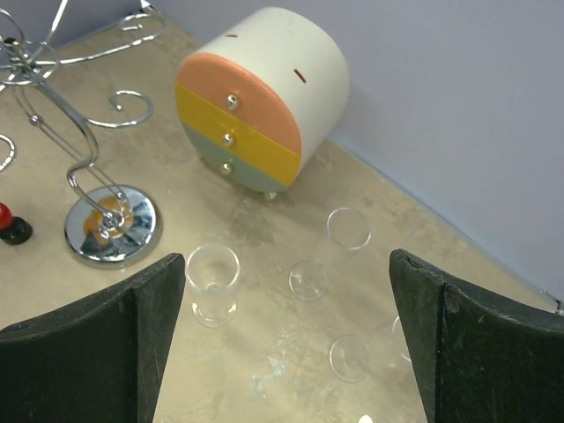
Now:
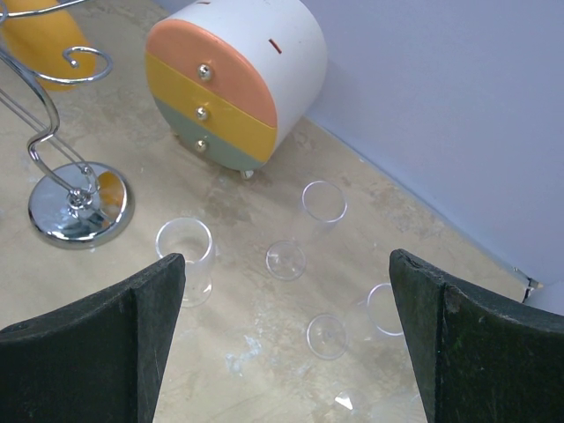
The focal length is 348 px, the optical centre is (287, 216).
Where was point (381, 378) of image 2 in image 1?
[404, 402]
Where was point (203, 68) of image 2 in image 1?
[230, 98]
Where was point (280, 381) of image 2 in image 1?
[303, 403]
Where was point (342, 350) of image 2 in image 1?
[365, 373]
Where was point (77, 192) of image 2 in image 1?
[110, 215]
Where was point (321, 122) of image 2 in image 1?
[342, 142]
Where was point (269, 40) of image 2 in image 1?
[294, 70]
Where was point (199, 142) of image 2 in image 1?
[225, 165]
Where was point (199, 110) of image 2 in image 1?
[226, 136]
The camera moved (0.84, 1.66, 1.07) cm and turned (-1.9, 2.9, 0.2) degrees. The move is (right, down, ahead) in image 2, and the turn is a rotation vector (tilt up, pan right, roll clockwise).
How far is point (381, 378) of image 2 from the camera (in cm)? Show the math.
Match in image 1: (404, 402)
Lens distortion: small
Without the rotation = (404, 402) rotated by (1.9, -2.9, -0.2) degrees = (384, 384)
Shift in y = 384 - 378 = 6 px, too small to triangulate
Depth by eye ~ 52.9 cm
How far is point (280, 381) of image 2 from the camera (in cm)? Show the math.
Match in image 1: (303, 403)
Lens distortion: small
Without the rotation = (303, 403) rotated by (1.9, -2.9, -0.2) degrees = (286, 388)
Shift in y = 388 - 381 = 7 px, too small to triangulate
Depth by eye ~ 49.6 cm
